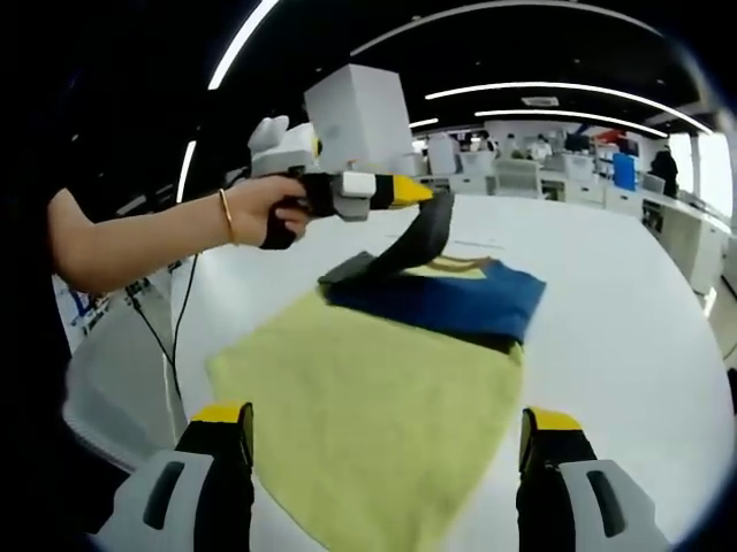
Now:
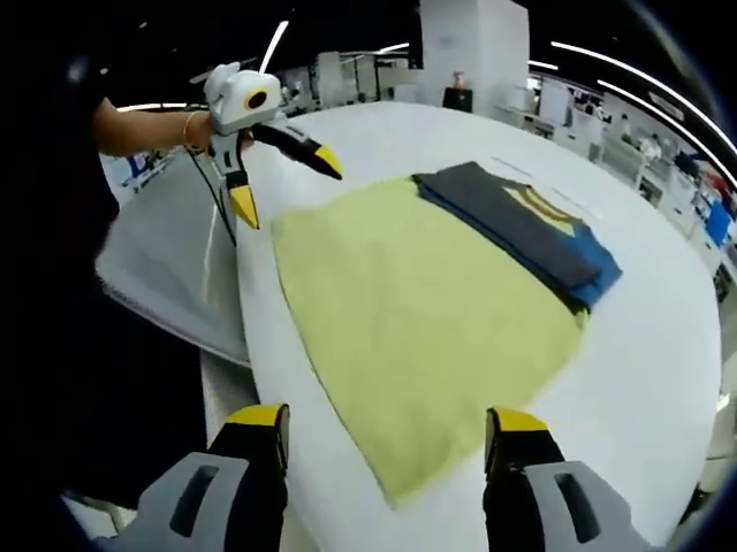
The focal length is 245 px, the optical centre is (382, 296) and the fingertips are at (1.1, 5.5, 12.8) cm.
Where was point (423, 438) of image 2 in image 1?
[391, 527]
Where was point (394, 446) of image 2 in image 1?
[365, 541]
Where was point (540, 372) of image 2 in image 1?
[488, 424]
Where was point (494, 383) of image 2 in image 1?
[443, 456]
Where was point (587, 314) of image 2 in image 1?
[520, 346]
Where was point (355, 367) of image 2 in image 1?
[306, 483]
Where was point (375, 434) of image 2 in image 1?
[343, 536]
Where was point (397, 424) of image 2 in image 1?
[361, 523]
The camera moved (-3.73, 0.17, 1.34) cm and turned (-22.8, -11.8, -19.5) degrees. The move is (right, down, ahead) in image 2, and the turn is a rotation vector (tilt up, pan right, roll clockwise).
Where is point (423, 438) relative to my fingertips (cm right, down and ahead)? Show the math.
In image 1: (391, 527)
Lens distortion: too large to triangulate
Depth by eye ≈ 14.1 cm
Right of the camera ≈ 2.7 cm
Down from the camera ≈ 9.5 cm
From the fingertips = (right, down, depth) - fingertips = (2.7, 9.5, 14.1) - (1.1, 5.5, 12.8) = (1.6, 4.0, 1.3) cm
If I closed now, would that point be between the fingertips? no
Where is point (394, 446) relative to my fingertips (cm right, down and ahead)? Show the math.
In image 1: (365, 541)
Lens distortion: too large to triangulate
Depth by eye ≈ 13.9 cm
Right of the camera ≈ 0.8 cm
Down from the camera ≈ 9.9 cm
From the fingertips = (right, down, depth) - fingertips = (0.8, 9.9, 13.9) - (1.1, 5.5, 12.8) = (-0.3, 4.4, 1.1) cm
If I closed now, would that point be between the fingertips? no
